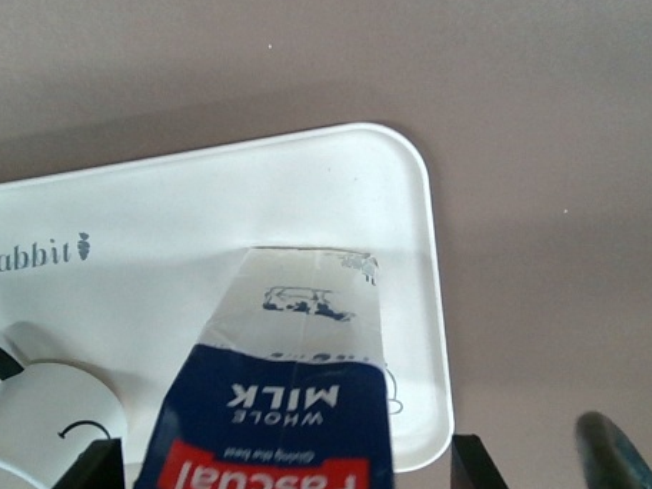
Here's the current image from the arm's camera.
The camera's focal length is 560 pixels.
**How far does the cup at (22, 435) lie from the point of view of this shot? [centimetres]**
27.5 centimeters

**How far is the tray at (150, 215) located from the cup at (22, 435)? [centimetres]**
12.8 centimeters

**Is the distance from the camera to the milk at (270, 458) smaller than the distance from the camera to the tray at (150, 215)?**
yep

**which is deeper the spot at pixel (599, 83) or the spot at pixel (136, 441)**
the spot at pixel (136, 441)

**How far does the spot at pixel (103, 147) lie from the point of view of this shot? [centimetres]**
29.0 centimeters

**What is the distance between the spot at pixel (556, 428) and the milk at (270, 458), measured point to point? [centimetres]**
26.1 centimeters

